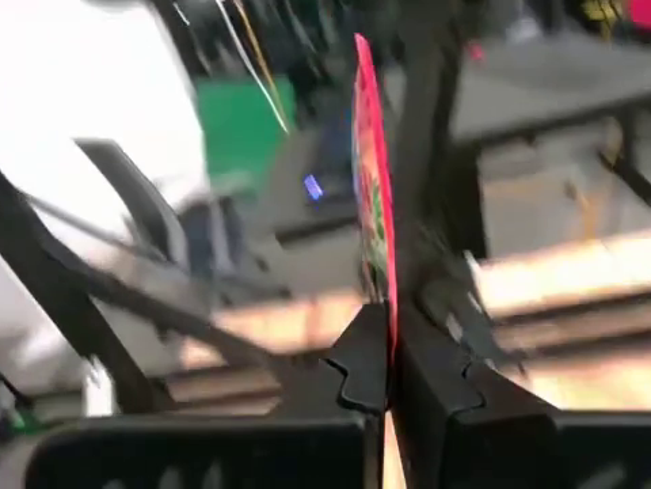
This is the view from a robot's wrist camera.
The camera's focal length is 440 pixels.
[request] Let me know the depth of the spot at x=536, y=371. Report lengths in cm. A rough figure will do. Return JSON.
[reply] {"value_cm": 43}
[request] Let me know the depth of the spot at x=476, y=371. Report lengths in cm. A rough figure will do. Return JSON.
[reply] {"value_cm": 7}
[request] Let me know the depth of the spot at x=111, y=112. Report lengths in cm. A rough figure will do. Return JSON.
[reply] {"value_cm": 299}
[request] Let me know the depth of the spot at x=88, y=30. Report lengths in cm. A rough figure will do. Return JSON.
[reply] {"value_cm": 285}
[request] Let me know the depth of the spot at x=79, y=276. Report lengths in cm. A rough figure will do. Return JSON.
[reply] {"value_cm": 44}
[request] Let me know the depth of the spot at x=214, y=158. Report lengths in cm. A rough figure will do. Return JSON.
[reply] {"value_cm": 322}
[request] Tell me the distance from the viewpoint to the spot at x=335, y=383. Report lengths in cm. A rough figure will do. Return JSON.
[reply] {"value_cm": 7}
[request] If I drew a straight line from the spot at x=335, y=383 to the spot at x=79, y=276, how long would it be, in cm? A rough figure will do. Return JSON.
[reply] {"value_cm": 45}
